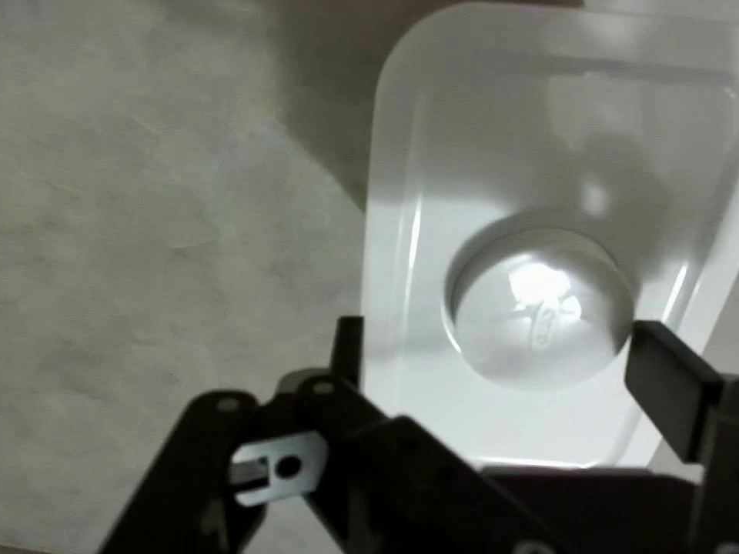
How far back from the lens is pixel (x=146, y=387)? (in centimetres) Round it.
Roughly 43 centimetres.

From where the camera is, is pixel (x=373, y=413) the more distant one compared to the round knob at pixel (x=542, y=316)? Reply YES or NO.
NO

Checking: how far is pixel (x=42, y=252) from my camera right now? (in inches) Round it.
I'd say 15 inches.

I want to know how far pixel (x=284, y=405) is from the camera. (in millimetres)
The camera is 118 millimetres from pixel (x=284, y=405).

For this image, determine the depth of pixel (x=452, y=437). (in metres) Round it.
The camera is 0.20 metres from pixel (x=452, y=437).

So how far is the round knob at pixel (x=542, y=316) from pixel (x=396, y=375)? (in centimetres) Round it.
It comes to 5 centimetres.

